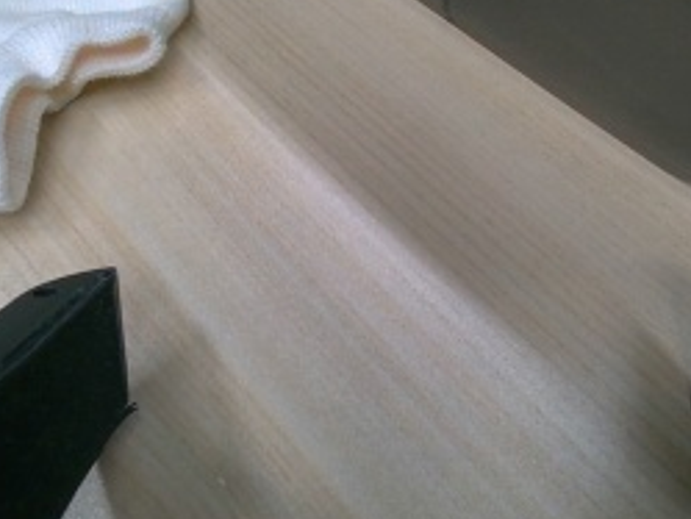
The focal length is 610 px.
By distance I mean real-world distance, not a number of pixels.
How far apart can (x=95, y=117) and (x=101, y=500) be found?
74mm

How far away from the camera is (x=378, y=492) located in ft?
0.30

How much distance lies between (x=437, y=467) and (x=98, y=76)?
98 mm

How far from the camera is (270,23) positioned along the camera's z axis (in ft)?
0.44

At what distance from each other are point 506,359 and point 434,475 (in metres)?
0.02

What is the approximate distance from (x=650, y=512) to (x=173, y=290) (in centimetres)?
8.4

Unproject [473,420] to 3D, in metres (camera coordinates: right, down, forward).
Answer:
(0.020, 0.025, 0.096)

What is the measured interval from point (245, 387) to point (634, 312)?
0.07 meters

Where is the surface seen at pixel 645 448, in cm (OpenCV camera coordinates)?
(4.7, 2.9, 9.4)

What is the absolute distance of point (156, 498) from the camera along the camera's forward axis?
0.09m

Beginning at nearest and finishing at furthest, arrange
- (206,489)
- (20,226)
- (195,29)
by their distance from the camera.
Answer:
(206,489) → (20,226) → (195,29)

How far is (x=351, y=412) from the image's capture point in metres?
0.10

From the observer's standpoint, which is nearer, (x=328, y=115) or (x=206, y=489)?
(x=206, y=489)

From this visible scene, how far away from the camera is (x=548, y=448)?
3.69 inches

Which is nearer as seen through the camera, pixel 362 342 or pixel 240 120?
pixel 362 342

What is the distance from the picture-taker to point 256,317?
104 mm

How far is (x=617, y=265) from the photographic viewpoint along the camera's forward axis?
0.352 feet

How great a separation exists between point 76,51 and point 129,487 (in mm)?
82

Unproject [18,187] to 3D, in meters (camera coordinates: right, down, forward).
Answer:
(-0.060, -0.013, 0.110)

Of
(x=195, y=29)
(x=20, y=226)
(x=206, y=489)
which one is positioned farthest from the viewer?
(x=195, y=29)

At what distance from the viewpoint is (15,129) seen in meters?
0.11

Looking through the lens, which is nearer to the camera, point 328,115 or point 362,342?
point 362,342

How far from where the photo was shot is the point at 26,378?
0.06 m
